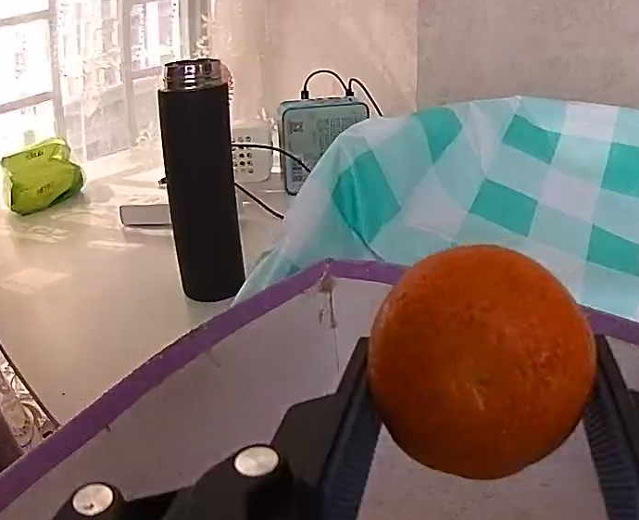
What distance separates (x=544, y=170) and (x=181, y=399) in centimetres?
41.8

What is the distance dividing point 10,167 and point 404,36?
66.3 cm

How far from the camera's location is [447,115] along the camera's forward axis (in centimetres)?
48.2

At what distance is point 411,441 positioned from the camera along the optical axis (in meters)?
0.10

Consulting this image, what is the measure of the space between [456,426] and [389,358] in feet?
0.06

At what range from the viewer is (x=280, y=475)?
79mm

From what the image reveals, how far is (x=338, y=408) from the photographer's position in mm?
95

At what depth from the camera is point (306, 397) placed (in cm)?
39.4

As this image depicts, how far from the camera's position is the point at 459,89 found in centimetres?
98.1

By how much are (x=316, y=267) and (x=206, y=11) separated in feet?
3.26

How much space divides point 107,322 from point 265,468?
1.587 feet

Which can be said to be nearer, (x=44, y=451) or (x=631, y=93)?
(x=44, y=451)

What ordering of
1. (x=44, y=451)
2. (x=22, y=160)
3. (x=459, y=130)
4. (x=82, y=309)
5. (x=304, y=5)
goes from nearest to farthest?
(x=44, y=451) < (x=459, y=130) < (x=82, y=309) < (x=22, y=160) < (x=304, y=5)

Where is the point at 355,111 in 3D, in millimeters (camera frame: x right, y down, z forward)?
(44, -200, 760)

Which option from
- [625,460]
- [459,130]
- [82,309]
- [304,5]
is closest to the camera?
[625,460]

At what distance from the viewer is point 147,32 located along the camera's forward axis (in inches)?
46.63

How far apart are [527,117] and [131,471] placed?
1.716 ft

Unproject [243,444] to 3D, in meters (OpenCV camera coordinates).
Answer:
(-0.054, 0.117, 0.355)

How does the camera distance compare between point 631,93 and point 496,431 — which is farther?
point 631,93

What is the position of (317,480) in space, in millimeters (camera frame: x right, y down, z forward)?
(-2, 32, 79)

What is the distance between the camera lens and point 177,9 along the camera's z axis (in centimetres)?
121.6

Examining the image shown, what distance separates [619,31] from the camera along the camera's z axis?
2.702 feet

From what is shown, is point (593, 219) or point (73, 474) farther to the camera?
point (593, 219)
